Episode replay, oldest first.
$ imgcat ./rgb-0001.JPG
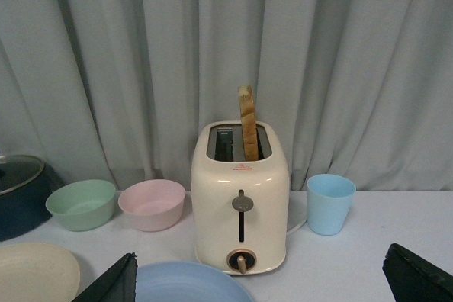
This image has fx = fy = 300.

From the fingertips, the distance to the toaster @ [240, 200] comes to 24.8 cm.
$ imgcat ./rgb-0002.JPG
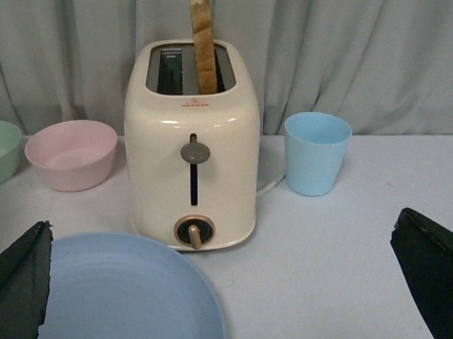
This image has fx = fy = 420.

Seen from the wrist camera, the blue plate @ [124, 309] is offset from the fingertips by 5.1 cm to the left.
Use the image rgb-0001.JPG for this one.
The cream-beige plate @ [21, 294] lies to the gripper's left.
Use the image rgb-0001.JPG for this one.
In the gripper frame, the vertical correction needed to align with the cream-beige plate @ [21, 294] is 26.1 cm down.
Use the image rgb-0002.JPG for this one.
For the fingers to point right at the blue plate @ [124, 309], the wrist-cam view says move down.
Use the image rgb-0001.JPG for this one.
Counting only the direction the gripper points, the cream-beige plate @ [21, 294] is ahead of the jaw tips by 20.4 cm.
